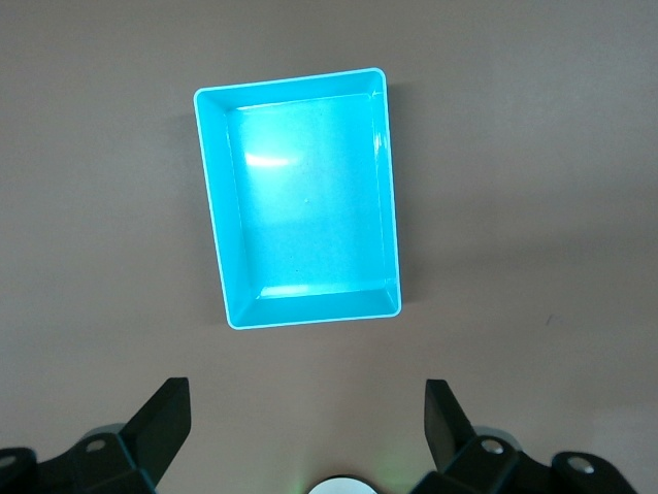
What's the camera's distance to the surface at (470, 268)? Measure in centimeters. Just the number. 62.9
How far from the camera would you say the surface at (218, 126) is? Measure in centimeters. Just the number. 56.8
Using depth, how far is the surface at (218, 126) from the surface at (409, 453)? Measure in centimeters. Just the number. 62.3
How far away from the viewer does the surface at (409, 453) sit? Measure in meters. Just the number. 0.691
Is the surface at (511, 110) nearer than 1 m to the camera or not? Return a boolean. True
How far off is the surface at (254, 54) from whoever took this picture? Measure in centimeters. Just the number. 58.2
